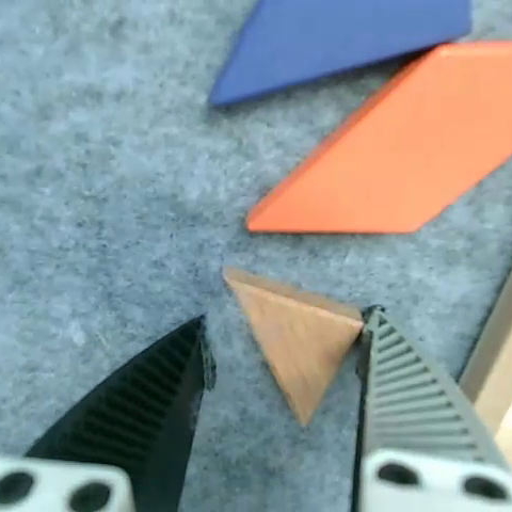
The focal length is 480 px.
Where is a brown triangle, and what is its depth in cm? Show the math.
Pixel: (297, 333)
Endpoints: (260, 348), (347, 305)
Apparent span = sqrt((347 - 260)^2 + (348 - 305)^2) = 97 px
Physical span ≈ 2.3 cm
Distance = focal length * physical span / apparent span = 480 * 2.3 / 97 = 11.4 cm
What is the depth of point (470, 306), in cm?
11.3
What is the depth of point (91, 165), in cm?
9.9
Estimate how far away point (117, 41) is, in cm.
8.8
